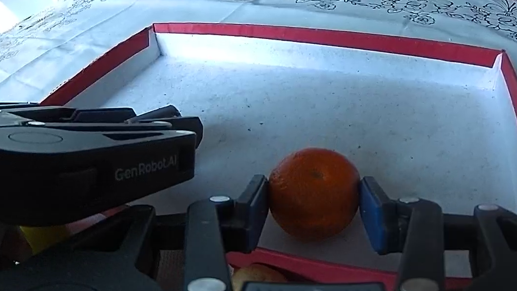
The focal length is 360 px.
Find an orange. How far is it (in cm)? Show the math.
Pixel: (314, 185)
Opposite edges: (314, 147), (314, 240)
Size in the image = 240 − 147 = 93 px
Physical size ≈ 3.6 cm
Depth = focal length × physical size ÷ size in the image = 360 × 3.6 ÷ 93 = 13.9 cm
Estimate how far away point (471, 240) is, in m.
0.08
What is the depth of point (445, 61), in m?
0.26
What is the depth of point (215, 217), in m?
0.09
